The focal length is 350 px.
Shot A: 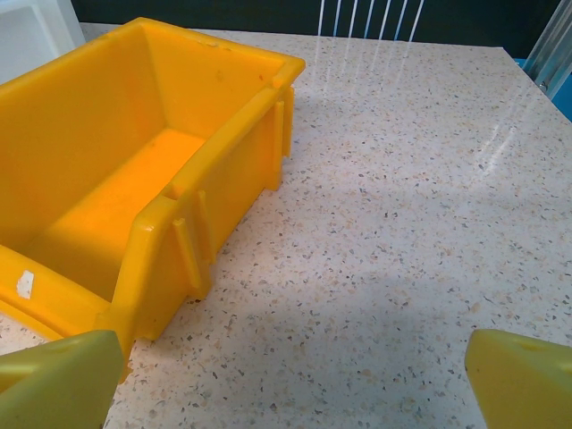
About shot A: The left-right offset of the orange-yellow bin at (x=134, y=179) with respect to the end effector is 4.2 in to the left.
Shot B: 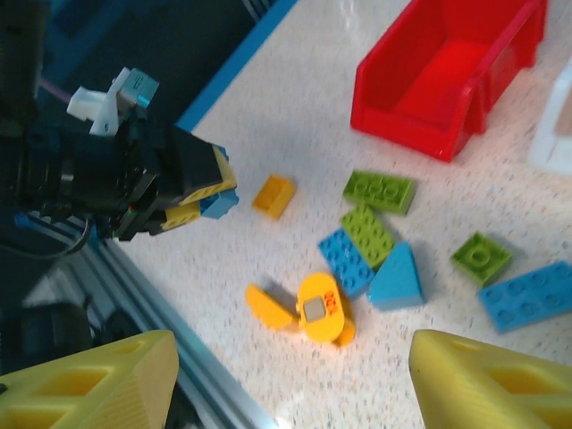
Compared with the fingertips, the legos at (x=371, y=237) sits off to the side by 3.0 in to the right.
